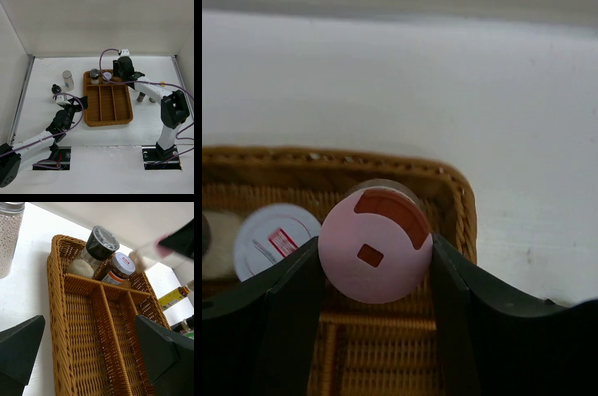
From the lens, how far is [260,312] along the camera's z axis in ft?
0.231

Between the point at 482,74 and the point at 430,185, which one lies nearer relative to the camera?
the point at 430,185

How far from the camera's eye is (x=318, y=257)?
0.126 m

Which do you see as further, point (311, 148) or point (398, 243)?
point (311, 148)

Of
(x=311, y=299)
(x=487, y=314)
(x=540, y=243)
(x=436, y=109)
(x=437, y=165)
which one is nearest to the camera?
(x=487, y=314)

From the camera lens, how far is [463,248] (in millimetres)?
250

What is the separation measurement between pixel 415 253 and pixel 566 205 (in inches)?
9.65

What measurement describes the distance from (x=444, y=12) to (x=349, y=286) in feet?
1.172

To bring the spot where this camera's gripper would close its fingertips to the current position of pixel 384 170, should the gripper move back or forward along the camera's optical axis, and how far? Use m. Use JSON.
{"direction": "forward", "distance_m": 0.116}

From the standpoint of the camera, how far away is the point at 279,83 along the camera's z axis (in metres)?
0.349

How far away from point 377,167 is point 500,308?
0.209 m

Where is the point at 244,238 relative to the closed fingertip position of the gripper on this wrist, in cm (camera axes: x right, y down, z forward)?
(-9.1, 0.6, 5.9)

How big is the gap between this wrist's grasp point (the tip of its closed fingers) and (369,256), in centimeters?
1.6

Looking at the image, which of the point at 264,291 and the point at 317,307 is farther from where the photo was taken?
the point at 317,307

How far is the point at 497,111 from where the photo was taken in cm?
34.3

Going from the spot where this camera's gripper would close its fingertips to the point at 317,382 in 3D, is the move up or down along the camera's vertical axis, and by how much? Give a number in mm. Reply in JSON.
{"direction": "down", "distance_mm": 115}

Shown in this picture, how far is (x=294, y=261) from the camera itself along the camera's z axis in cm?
10.7

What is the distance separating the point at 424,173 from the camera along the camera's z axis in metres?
0.263

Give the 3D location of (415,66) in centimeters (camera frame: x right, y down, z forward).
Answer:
(1.7, -14.3, 35.5)

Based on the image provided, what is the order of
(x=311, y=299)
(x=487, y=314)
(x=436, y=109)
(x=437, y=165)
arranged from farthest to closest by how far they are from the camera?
(x=436, y=109) > (x=437, y=165) > (x=311, y=299) > (x=487, y=314)

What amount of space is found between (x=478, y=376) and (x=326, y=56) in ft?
1.189

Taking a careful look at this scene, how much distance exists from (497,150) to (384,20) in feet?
0.654

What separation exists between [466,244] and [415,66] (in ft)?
0.692

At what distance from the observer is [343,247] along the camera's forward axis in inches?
5.26

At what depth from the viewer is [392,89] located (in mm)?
348

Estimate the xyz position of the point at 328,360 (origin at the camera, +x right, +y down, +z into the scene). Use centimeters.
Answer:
(-5.2, 11.9, 23.3)

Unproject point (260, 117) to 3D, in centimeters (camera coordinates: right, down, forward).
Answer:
(-14.9, -8.6, 33.9)
